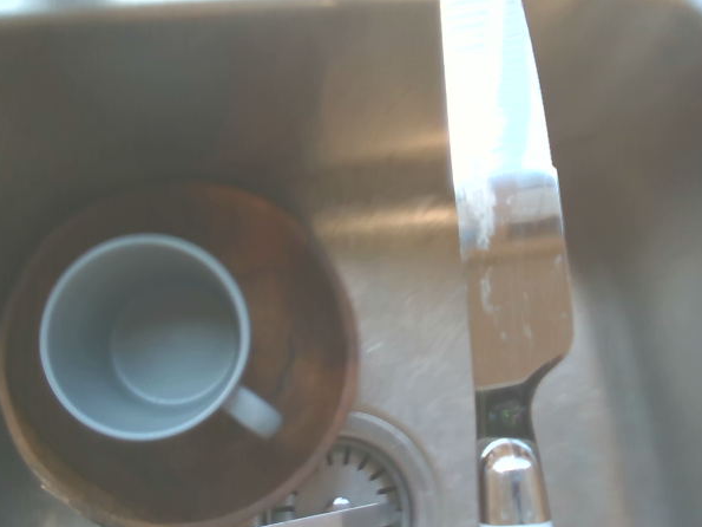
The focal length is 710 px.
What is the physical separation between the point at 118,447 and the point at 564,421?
0.810 ft

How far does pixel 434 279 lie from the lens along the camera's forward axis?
42.7cm

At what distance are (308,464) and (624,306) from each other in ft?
0.671

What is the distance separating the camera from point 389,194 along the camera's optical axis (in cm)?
43.2

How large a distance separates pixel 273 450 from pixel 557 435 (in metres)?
0.162

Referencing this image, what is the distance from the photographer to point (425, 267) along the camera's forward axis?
427 millimetres

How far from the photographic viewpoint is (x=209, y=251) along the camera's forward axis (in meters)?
0.399

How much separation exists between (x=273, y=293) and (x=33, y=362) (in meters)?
0.127

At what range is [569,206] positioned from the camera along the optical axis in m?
0.440

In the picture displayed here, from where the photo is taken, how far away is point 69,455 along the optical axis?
1.208 ft

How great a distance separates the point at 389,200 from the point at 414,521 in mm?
185

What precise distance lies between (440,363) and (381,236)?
8.2 centimetres

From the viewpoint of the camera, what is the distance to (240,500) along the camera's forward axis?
14.37 inches

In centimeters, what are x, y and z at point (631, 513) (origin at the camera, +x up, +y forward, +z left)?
(-13.9, 40.2, -15.6)

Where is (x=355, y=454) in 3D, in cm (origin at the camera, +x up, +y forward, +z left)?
(-10.9, 41.1, -0.3)

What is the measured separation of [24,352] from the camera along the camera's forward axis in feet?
1.212

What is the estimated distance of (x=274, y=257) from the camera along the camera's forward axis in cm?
39.6

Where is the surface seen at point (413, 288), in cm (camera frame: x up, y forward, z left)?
(-1.5, 42.5, -3.7)
